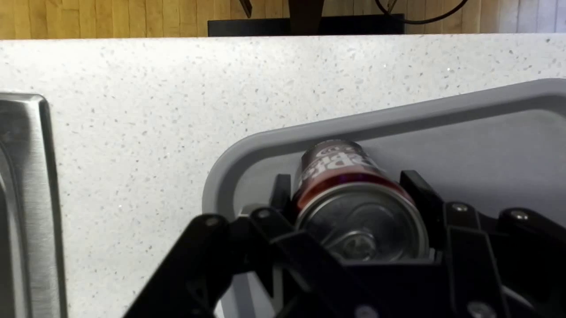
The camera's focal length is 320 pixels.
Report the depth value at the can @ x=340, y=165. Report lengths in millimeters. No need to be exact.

151 mm

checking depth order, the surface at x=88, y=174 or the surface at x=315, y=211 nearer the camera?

the surface at x=315, y=211

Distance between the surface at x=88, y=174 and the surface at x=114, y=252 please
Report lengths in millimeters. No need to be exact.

68 mm

